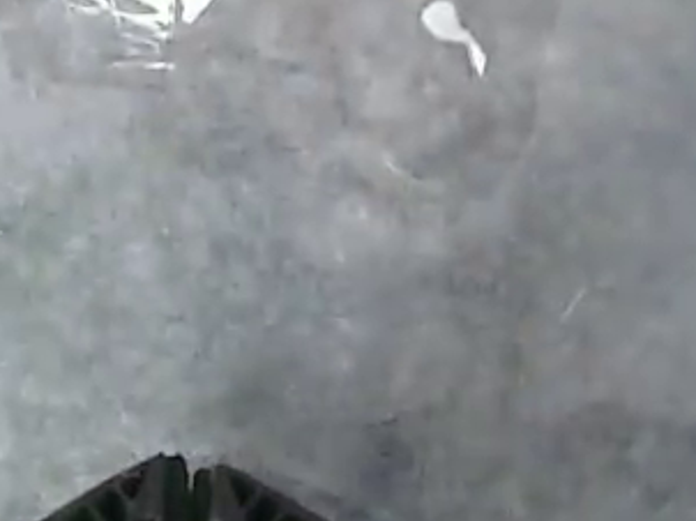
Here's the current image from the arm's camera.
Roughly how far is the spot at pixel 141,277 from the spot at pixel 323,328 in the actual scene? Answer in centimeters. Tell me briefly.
2.6 cm
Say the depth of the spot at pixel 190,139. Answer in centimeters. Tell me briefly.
It's 14.7 cm away.
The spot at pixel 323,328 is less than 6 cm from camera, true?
No.
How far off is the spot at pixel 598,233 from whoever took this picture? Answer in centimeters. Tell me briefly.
Maybe 14.7 cm.
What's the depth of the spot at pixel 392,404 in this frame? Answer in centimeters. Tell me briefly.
Close to 14.2 cm.
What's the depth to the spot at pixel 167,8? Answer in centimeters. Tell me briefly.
That's 15.0 cm.
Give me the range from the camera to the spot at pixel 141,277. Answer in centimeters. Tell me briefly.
14.3 cm or so.
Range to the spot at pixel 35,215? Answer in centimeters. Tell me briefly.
Around 14.4 cm.
